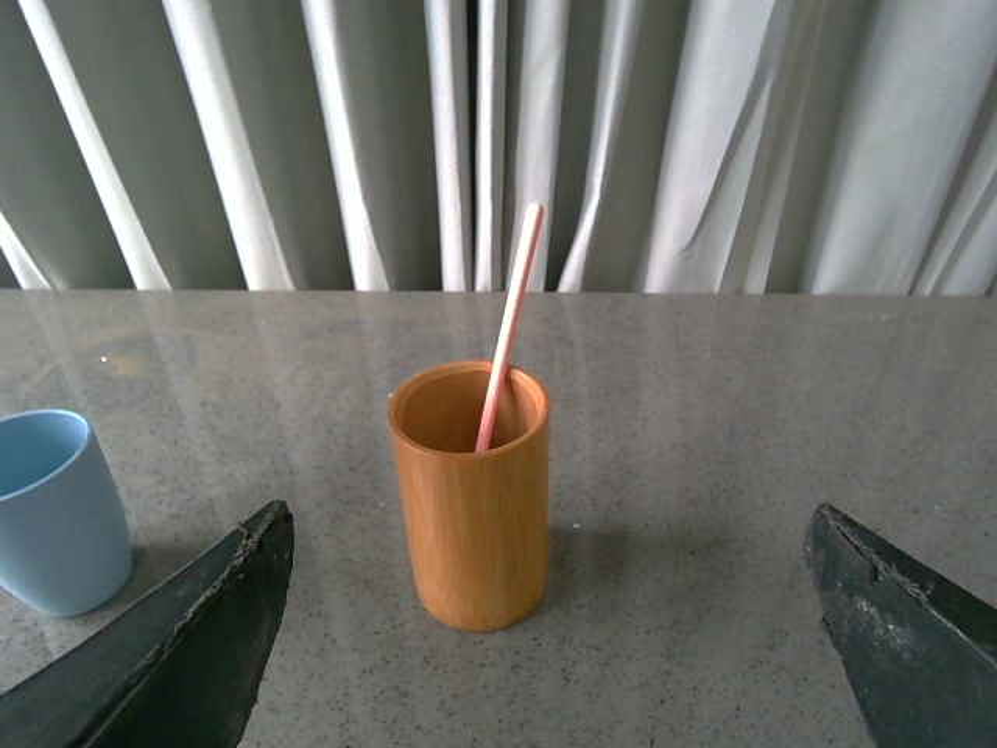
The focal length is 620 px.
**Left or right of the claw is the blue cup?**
left

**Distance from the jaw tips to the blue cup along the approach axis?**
6.4 inches.

